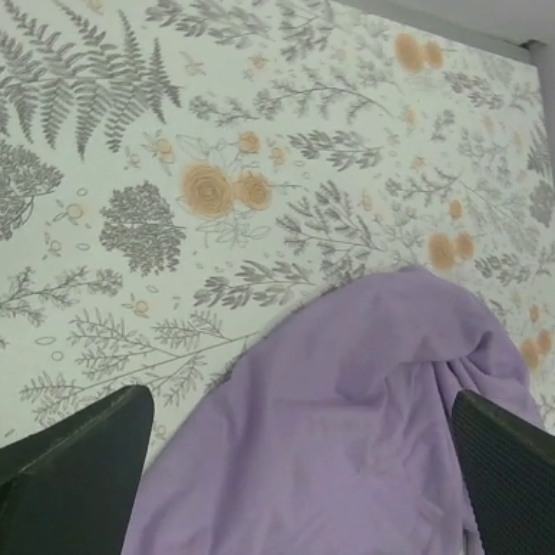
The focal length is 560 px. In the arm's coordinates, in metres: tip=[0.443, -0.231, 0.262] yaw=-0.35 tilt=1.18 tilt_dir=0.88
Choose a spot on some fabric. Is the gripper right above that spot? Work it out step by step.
Fabric: pixel (303, 511)
Spot straight below the gripper: (49, 416)
Gap right in the picture ≈ 0.191 m
Gap up in the picture ≈ -0.068 m
Picture right, in the arm's axes = (cos(yaw), sin(yaw)) = (cos(-0.35), sin(-0.35)) = (0.939, -0.343)
Picture up, in the arm's axes = (-sin(yaw), cos(yaw)) = (0.343, 0.939)
Move = gap right × picture right + gap up × picture up = 0.191 × (0.939, -0.343) + (-0.068) × (0.343, 0.939) = (0.156, -0.129) m
New position = tip + move = (0.443, -0.231) + (0.156, -0.129) = (0.599, -0.360) m
Length of the move = √(0.156² + (-0.129)²) = 0.202 m
Lined up (within 0.02 m)? 0.202 ≥ 0.02, so no
